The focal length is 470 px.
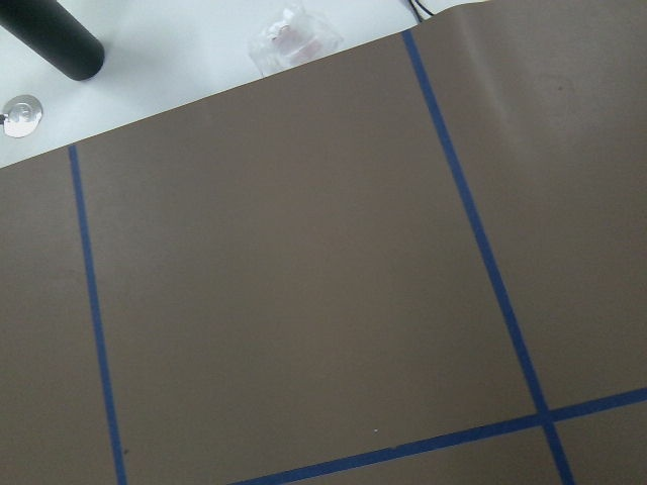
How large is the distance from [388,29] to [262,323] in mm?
427

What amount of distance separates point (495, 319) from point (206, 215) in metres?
0.315

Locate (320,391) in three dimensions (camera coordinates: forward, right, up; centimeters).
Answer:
(45.4, -0.3, -14.2)

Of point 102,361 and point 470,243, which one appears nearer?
point 470,243

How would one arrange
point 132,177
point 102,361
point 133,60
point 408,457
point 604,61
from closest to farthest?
point 408,457 < point 604,61 < point 102,361 < point 132,177 < point 133,60

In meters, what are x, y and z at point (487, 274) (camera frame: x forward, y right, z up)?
(0.443, 0.155, -0.028)

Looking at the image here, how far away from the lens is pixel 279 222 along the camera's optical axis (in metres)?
0.496

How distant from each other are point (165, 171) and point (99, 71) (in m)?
0.294

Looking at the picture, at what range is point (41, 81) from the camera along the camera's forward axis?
28.48 inches

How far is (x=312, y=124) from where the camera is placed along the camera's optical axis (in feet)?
1.671

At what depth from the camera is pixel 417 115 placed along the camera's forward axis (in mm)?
487

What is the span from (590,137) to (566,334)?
18.9 cm

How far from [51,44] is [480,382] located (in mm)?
698

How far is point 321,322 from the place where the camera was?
46.6 centimetres

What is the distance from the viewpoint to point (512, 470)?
40.8cm

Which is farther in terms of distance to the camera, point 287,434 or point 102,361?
point 102,361

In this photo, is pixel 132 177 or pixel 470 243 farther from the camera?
pixel 132 177

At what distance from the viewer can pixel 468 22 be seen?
49.3cm

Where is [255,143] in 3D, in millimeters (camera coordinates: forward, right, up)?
(519, -76, 111)

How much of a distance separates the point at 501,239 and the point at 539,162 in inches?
3.34

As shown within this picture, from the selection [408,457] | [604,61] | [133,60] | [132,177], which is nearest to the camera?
[408,457]

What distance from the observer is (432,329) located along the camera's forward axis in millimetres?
444

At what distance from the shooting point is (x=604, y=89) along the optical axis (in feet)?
1.487
